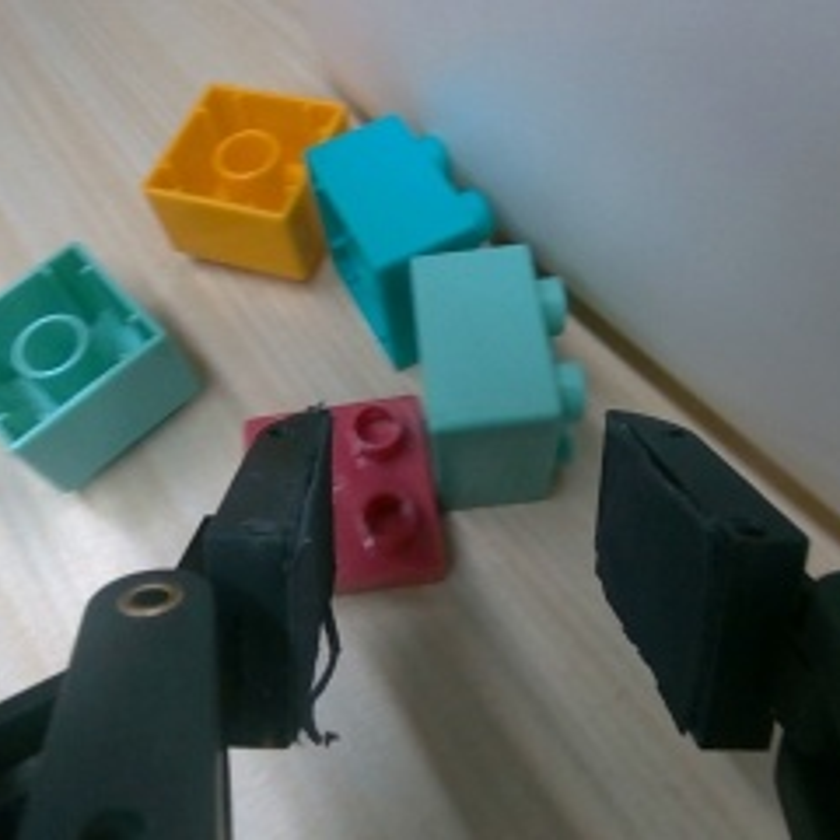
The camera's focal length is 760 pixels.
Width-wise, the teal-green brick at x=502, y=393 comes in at 0.02 m.
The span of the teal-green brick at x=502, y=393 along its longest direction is 0.04 m.
